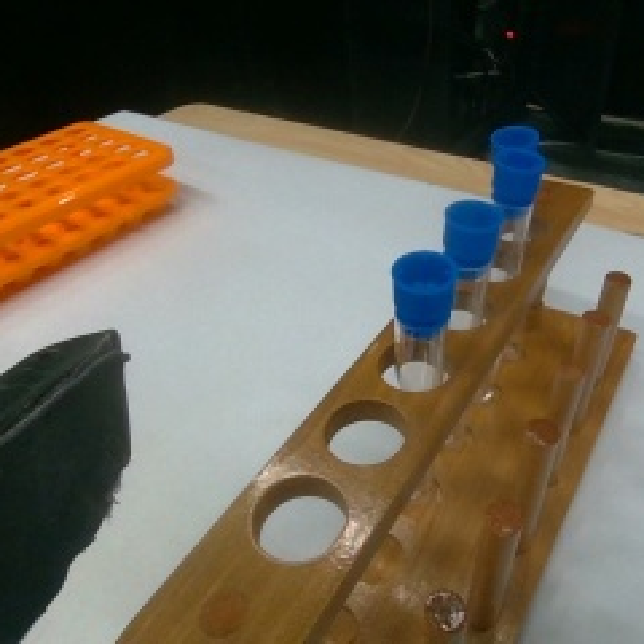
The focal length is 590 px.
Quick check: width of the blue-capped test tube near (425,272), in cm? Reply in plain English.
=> Edge to edge, the blue-capped test tube near (425,272) spans 1.3cm.
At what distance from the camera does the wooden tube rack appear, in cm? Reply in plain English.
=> Along the camera's viewing axis, the wooden tube rack is 12.5cm out.
